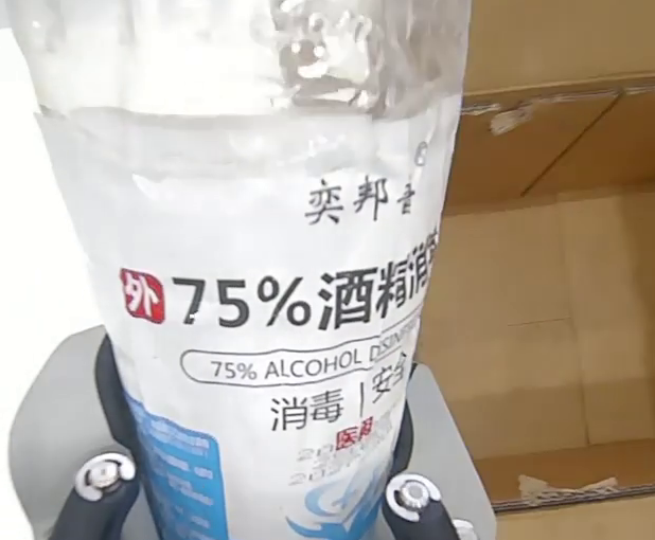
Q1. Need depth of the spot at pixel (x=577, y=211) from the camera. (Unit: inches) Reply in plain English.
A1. About 19.0 inches from the camera.

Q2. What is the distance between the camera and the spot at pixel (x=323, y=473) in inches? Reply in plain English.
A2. 3.3 inches or so.

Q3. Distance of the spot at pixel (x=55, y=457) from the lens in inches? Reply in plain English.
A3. Its depth is about 3.5 inches.

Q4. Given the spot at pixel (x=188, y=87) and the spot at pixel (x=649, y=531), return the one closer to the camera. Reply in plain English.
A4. The spot at pixel (x=188, y=87) is in front.

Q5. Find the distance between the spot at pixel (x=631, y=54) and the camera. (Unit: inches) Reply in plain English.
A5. It's roughly 13.0 inches from the lens.

